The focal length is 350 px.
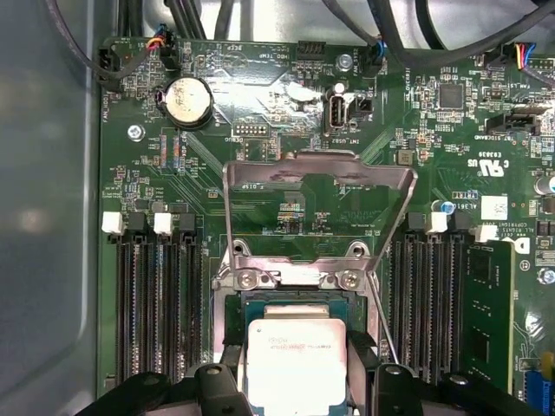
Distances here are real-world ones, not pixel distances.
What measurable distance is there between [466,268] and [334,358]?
2.85 inches

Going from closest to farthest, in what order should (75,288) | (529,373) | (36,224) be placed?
(36,224)
(75,288)
(529,373)

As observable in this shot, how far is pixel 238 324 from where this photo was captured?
0.16 m

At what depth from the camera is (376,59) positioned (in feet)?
0.48

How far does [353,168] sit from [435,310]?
3.02 inches

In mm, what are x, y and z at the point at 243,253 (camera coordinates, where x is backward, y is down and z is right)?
(-157, 18, -15)

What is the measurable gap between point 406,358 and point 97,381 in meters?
0.14

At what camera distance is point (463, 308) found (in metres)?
0.16

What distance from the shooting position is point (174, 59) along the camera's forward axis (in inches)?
5.89

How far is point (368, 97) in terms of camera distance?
16.1 cm

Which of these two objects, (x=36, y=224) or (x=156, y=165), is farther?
(x=156, y=165)

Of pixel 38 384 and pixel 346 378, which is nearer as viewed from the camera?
pixel 38 384

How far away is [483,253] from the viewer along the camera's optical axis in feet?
0.47

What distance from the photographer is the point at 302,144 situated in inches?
6.26

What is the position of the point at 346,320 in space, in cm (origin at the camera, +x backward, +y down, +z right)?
(-15.6, 4.9, 3.2)

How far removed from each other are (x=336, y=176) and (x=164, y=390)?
11.0cm

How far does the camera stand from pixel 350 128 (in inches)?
6.31
